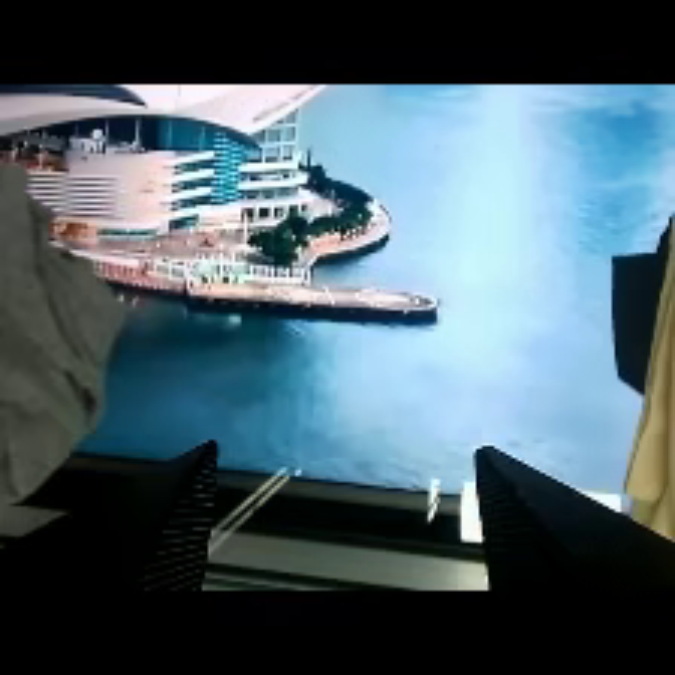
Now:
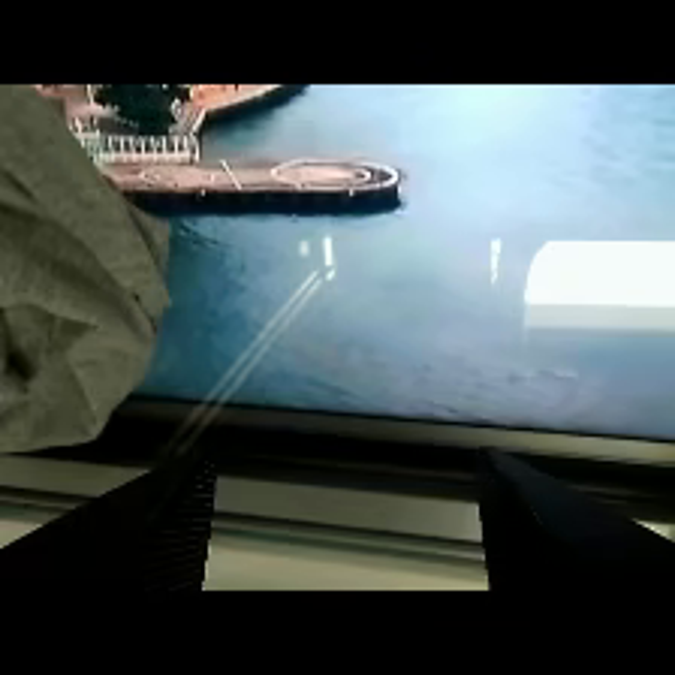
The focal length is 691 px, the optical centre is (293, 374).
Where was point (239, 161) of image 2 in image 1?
[335, 287]
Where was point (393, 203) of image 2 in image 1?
[431, 320]
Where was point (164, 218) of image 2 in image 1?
[276, 319]
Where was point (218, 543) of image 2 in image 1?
hidden
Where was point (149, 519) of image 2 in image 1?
on the gripper
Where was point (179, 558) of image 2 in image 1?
on the gripper
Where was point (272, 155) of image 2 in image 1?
[357, 284]
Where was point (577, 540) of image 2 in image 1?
on the gripper
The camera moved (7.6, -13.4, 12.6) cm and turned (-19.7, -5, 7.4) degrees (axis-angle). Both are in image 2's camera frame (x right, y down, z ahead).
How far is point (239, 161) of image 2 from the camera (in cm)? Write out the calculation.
Same point in image 1: (335, 287)
Lens distortion: small
Corrected for the turn = (335, 287) rotated by (19.7, 5, -7.4) degrees = (375, 12)
Parallax in y = 12 - 161 = -149 px
Pixels from centre = 12 - 374 = -362 px
Depth = (focal length · move down - pixels from centre · move ahead) / parallax = (691 · (-13.4) - (-362) · 12.6) / (-149) = (-9259.4 - (-4561.2)) / (-149) = -4698.2 / (-149) = 31.5 cm
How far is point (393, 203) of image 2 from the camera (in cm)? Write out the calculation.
Same point in image 1: (431, 320)
Lens distortion: small
Corrected for the turn = (431, 320) rotated by (19.7, 5, -7.4) degrees = (487, 35)
Parallax in y = 35 - 203 = -168 px
Pixels from centre = 35 - 374 = -339 px
Depth = (focal length · move down - pixels from centre · move ahead) / parallax = (691 · (-13.4) - (-339) · 12.6) / (-168) = (-9259.4 - (-4271.4)) / (-168) = -4988 / (-168) = 29.7 cm
